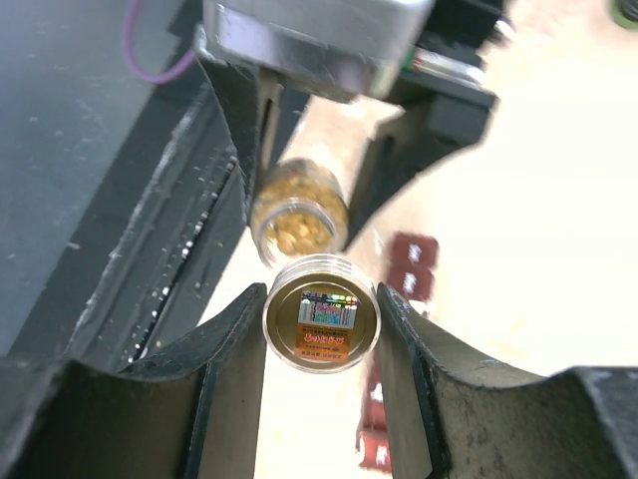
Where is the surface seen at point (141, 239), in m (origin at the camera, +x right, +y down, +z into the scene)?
(-0.179, -0.005, 0.375)

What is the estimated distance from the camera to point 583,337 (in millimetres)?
341

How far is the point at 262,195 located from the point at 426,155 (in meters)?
0.085

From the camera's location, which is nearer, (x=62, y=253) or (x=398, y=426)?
(x=398, y=426)

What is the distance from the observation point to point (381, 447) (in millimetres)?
321

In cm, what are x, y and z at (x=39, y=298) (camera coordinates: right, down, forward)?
(-27.7, 5.1, 37.3)

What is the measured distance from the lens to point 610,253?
1.141 feet

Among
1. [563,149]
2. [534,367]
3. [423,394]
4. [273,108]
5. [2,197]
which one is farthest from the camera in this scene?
[2,197]

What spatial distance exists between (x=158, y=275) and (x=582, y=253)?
392mm

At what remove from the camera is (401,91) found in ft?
0.458

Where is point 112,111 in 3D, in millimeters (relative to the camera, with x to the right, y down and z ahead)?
(-217, -135, 392)

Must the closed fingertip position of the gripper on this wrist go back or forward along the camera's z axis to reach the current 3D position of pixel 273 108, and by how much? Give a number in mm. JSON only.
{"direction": "forward", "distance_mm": 35}

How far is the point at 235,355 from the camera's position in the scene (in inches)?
3.48

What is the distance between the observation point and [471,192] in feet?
1.194

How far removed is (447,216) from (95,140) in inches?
13.91

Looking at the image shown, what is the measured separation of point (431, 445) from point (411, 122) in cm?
11.6

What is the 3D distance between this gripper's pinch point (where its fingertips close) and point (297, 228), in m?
0.036

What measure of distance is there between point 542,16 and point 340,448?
1.481 ft

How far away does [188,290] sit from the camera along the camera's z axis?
37.4 cm

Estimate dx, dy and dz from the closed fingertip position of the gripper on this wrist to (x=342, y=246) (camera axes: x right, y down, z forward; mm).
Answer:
(10, -17, 61)

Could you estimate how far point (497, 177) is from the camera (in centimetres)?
36.4

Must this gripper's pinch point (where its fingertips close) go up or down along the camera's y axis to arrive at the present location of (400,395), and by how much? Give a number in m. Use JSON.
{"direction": "down", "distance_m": 0.020}

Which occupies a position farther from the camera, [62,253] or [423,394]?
[62,253]

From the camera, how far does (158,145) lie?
0.383 m

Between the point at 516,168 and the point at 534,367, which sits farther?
the point at 516,168

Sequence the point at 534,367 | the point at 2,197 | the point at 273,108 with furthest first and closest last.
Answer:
the point at 2,197 > the point at 534,367 > the point at 273,108

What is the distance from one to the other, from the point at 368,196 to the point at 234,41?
11.9cm
